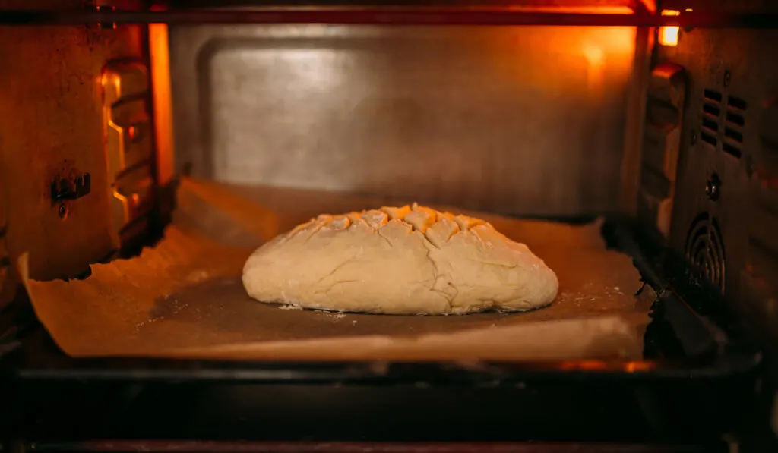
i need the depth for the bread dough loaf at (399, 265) Roughly 68.5 cm.
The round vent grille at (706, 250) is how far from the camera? Roughly 66.2 cm.
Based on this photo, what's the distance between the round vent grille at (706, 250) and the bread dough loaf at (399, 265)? Roughly 19.1 cm.
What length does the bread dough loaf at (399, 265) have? Roughly 19.6 cm.
